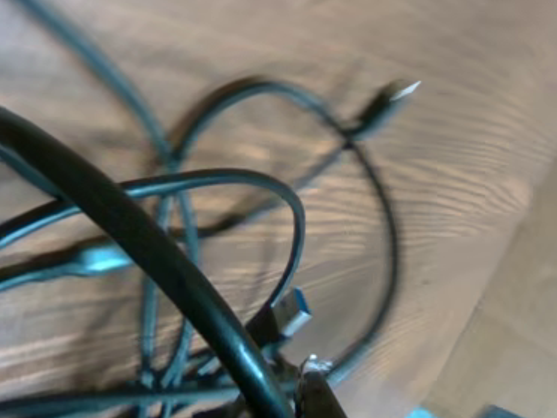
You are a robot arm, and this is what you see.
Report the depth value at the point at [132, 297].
19.2 cm
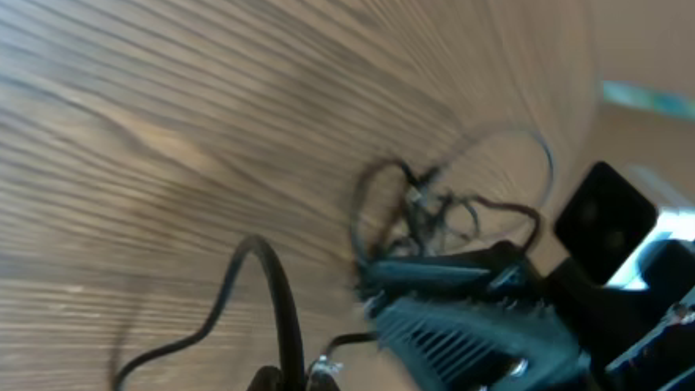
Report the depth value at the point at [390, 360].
57.5 cm
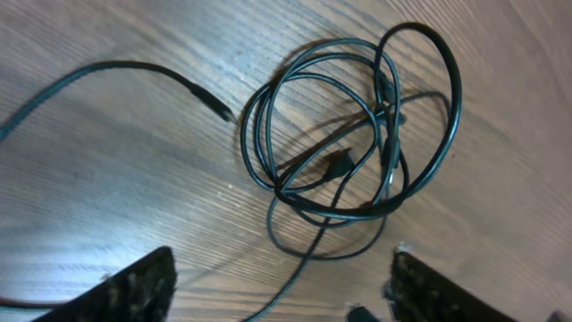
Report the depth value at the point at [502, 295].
47.8 cm
